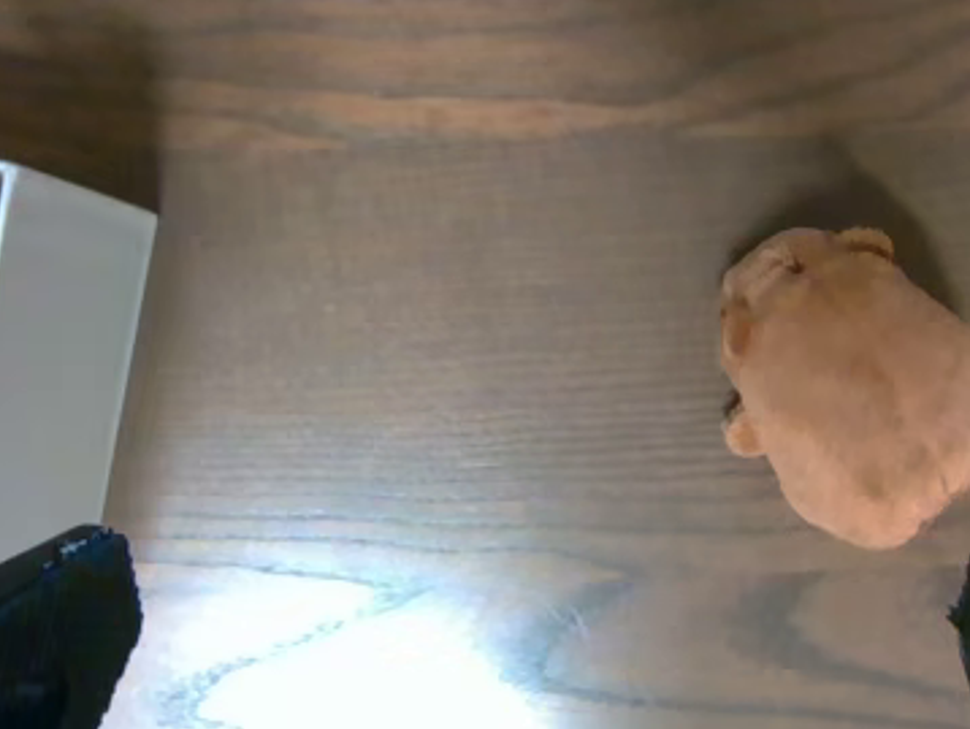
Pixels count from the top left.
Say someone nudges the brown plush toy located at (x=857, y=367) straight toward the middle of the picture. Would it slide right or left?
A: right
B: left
B

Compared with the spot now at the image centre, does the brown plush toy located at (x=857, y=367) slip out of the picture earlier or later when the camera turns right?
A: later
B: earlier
A

